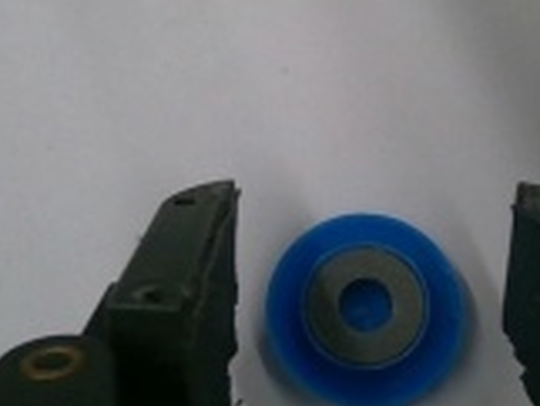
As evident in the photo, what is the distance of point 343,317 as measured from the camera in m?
0.110

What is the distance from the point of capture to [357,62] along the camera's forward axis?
130mm

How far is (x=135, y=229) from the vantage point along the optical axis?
0.404ft

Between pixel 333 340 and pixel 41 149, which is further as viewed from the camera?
pixel 41 149

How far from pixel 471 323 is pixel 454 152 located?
0.029m

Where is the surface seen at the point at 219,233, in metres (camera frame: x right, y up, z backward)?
(-0.006, -0.003, -0.086)

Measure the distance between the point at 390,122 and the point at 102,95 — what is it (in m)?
0.052

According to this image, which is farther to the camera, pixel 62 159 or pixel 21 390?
pixel 62 159

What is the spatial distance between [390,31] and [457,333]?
0.056 metres

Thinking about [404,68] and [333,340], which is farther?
[404,68]

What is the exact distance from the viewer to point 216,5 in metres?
0.136

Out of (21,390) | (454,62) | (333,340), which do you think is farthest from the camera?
(454,62)

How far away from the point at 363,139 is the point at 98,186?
46mm

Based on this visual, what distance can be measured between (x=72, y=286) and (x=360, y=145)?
53 mm

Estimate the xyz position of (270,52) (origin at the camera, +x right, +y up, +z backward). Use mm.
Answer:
(0, 27, -132)

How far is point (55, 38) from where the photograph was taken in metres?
0.137

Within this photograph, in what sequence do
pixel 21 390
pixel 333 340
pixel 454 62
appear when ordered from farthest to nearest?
pixel 454 62
pixel 333 340
pixel 21 390

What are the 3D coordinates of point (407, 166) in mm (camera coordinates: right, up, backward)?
(23, 6, -122)

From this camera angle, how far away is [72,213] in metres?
0.125

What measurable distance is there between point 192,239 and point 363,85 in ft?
0.193

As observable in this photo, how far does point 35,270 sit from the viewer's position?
12.2cm

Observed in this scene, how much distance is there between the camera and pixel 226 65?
0.433ft

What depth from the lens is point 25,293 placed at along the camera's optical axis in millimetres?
121
